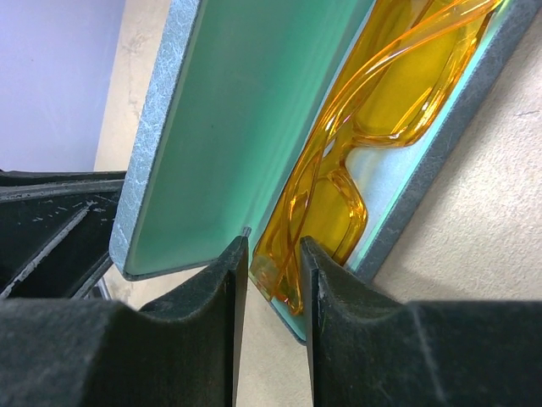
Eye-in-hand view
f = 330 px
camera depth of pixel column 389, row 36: 0.129 m.
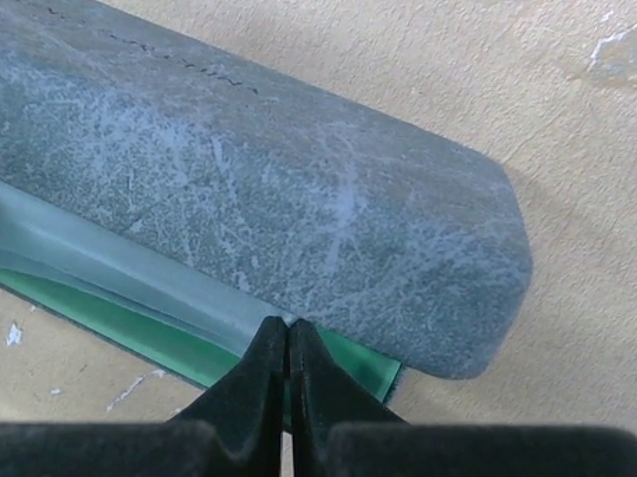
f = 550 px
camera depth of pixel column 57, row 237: 0.153 m.
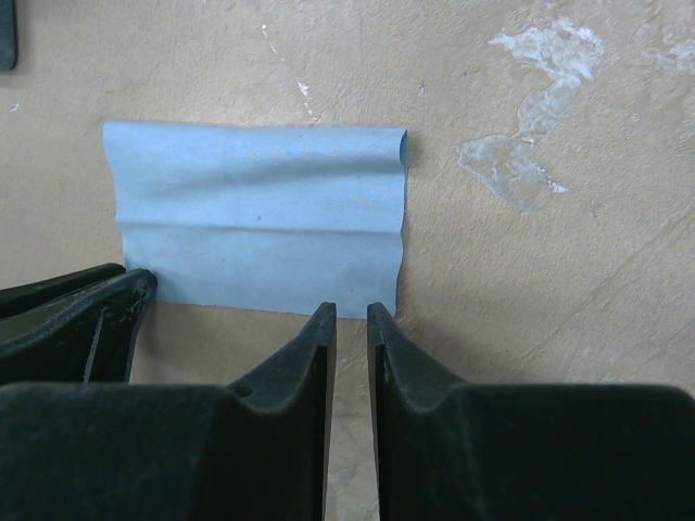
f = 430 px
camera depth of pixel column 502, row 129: 0.144 m.
